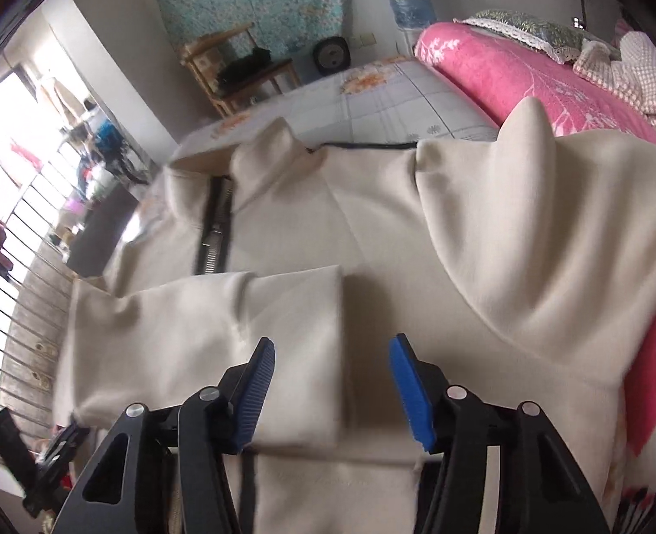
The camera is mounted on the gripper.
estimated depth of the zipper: 25.7 centimeters
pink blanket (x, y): (485, 73)
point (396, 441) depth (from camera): 11.0 centimeters
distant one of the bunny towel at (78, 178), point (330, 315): not in the image
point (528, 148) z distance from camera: 10.8 centimeters
